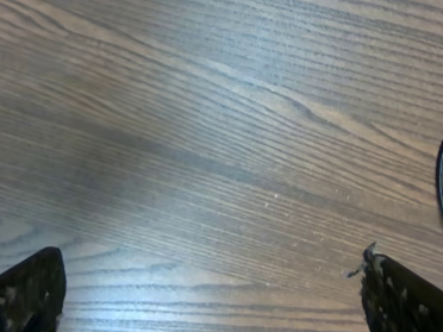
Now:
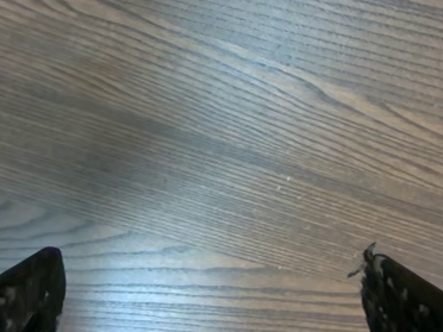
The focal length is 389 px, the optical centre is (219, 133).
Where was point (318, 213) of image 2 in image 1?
[305, 230]
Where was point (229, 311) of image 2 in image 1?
[217, 328]
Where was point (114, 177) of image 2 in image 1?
[103, 194]
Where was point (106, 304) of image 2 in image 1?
[93, 322]
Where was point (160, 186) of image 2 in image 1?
[148, 203]
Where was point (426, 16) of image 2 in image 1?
[409, 37]
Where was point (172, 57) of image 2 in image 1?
[161, 76]
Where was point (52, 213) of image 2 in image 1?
[40, 230]
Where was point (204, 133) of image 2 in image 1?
[192, 151]
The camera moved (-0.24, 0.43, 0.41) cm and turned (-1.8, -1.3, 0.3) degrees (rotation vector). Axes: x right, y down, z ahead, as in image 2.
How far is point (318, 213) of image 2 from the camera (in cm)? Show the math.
Same point in image 1: (305, 230)
Lens distortion: small
Corrected for the turn = (305, 230) rotated by (1.8, 1.3, -0.3) degrees = (314, 217)
Shift in x = 314 - 318 = -4 px, too small to triangulate
Depth by eye ≈ 32.8 cm
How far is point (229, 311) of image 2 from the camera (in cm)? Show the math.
Same point in image 1: (217, 328)
Lens distortion: small
Corrected for the turn = (217, 328) rotated by (1.8, 1.3, -0.3) degrees = (227, 313)
Shift in x = 227 - 229 = -2 px, too small to triangulate
Depth by eye ≈ 33.5 cm
